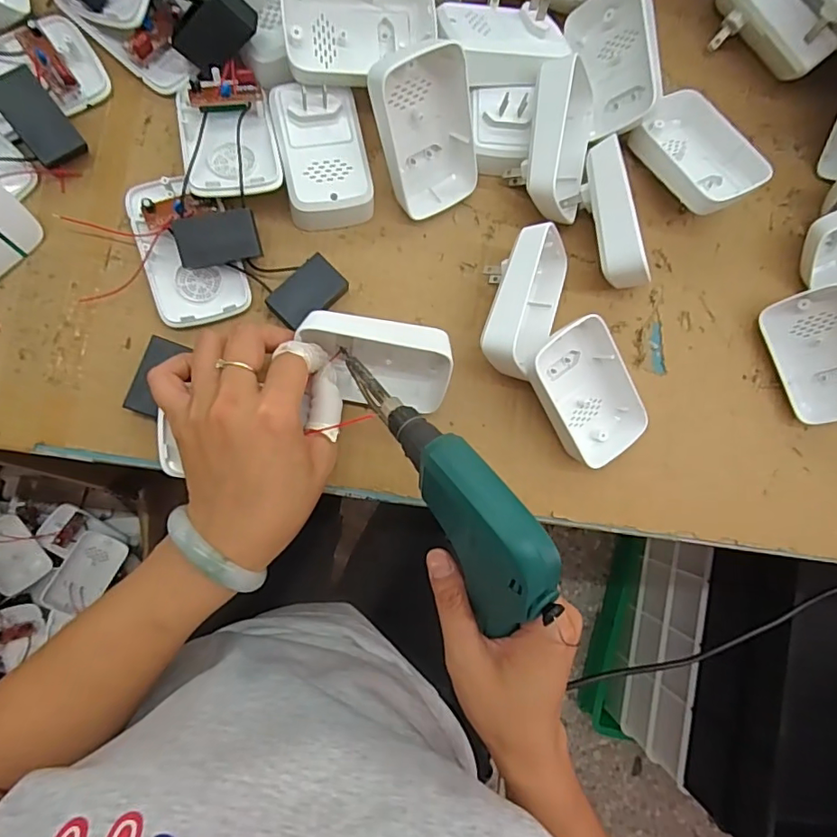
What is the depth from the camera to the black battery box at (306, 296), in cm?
34.9
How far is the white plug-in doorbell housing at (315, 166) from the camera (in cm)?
34.8
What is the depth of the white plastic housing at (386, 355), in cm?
33.7
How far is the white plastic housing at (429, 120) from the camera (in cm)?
34.5
